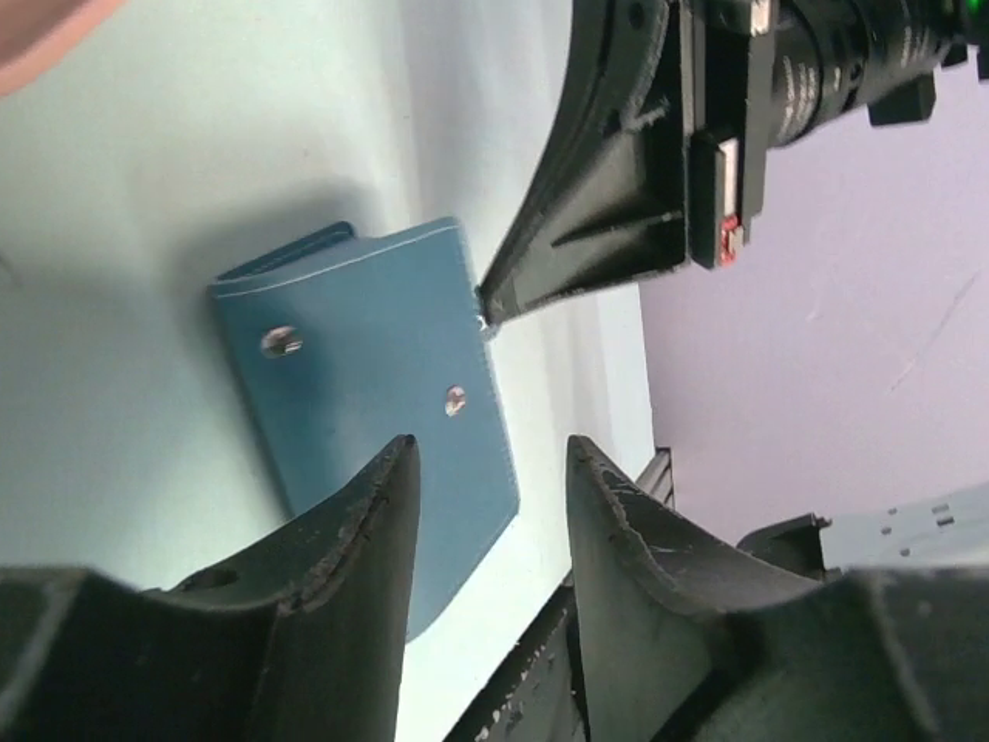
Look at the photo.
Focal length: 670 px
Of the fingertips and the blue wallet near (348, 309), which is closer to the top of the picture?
The blue wallet near (348, 309) is closer to the top edge than the fingertips.
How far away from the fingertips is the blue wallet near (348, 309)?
About 2.1 in straight-line.
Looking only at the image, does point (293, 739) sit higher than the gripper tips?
No.
